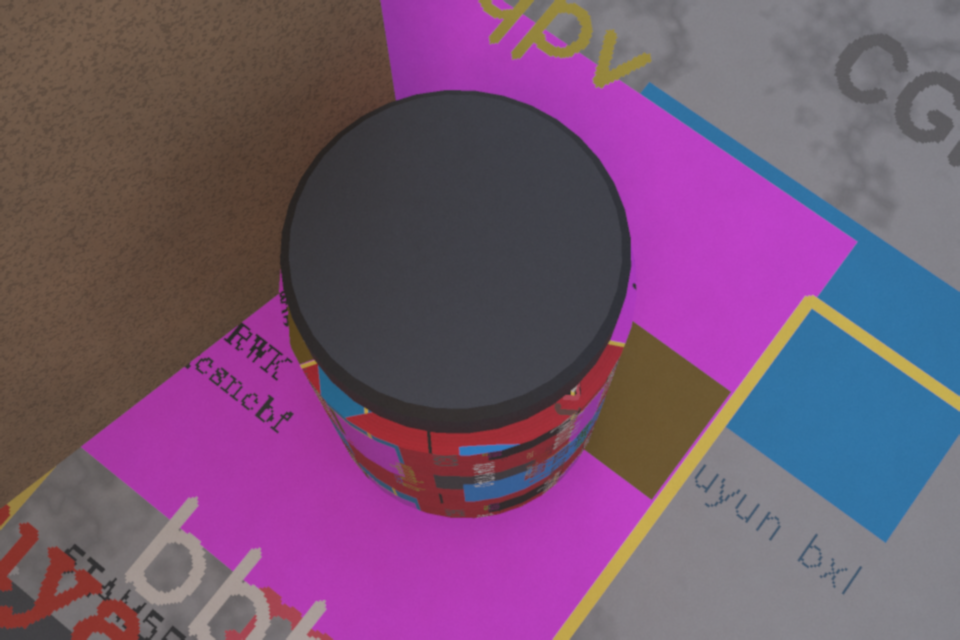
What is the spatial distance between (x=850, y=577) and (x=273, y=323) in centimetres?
17.0

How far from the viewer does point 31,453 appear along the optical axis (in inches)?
13.14

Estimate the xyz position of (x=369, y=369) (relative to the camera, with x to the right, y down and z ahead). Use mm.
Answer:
(-20, 9, 240)

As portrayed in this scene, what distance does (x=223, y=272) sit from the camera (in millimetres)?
327

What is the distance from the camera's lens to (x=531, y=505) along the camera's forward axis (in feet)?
1.142

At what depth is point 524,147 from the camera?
253 millimetres

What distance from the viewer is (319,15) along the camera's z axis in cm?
26.0

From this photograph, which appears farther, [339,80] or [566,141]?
[339,80]

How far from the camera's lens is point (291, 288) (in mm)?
245

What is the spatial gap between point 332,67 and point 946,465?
0.196 m

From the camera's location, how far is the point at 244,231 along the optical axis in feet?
1.038

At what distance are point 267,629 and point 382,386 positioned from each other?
127 mm

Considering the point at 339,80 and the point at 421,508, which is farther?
the point at 421,508

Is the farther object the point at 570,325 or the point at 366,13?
the point at 366,13

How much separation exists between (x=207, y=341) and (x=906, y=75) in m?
0.217

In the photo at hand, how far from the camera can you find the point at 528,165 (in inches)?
9.90

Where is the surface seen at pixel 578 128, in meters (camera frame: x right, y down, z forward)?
(0.029, -0.056, 0.379)
